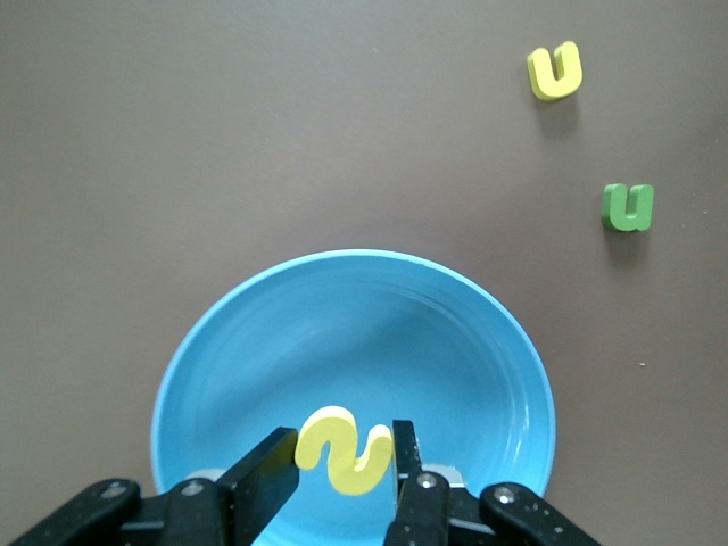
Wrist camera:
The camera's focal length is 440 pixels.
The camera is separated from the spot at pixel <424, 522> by 0.092 meters.
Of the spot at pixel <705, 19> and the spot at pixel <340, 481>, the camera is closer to the spot at pixel <340, 481>.
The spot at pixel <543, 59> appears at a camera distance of 0.215 meters.
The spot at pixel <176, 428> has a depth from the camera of 0.210 meters.
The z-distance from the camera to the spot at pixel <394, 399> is 0.233 meters.
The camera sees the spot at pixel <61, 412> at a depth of 0.229 meters.
